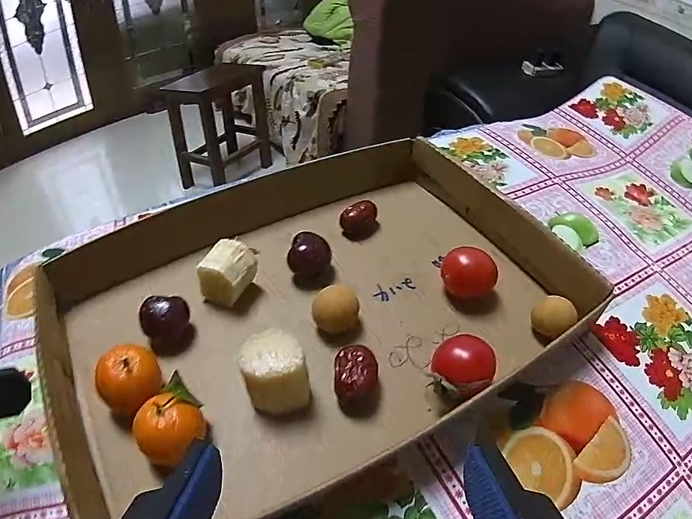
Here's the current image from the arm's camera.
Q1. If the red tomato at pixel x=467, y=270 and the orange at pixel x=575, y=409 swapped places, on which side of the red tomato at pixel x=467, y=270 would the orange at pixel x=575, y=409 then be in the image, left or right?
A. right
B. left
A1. B. left

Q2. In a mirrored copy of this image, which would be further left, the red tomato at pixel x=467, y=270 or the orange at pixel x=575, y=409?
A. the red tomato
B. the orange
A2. B. the orange

